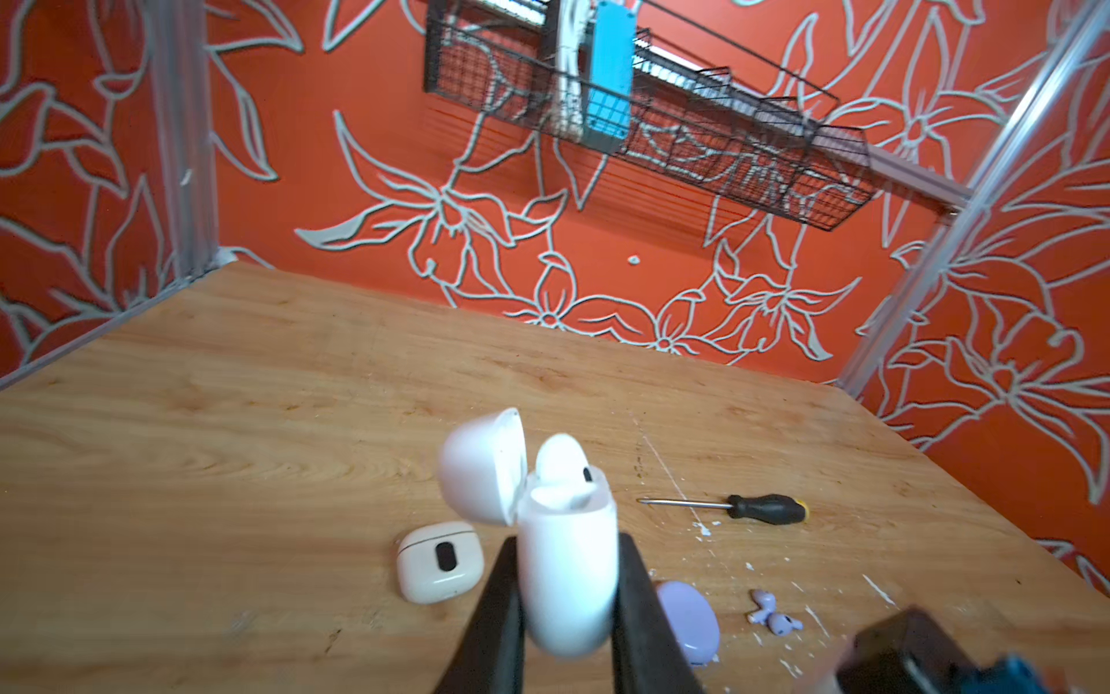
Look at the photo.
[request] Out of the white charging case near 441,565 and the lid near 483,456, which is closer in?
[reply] The lid.
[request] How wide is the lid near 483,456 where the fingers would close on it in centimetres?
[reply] 1.9 centimeters.
